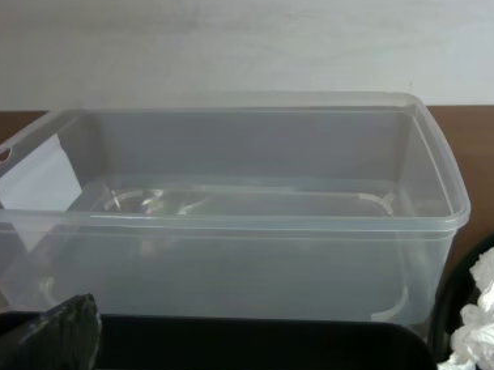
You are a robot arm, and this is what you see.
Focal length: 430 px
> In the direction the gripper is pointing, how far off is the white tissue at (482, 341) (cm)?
9.3
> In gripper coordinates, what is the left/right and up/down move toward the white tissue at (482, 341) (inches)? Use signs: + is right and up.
(3.7, -4.5)
